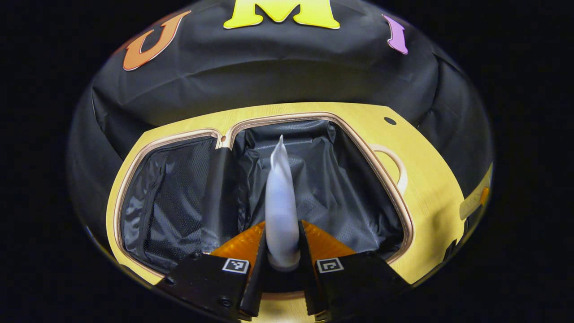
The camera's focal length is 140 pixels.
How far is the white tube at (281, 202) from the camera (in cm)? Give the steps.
Actual size ≈ 3.0 cm
Opposite edges: (265, 204), (295, 202)
Apparent size = sqrt((295 - 265)^2 + (204 - 202)^2) = 30 px
Distance from the camera = focal length * actual size / apparent size = 140 * 3.0 / 30 = 14.0 cm
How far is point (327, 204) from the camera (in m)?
0.200
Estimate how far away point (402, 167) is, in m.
0.265
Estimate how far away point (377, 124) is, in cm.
37.8
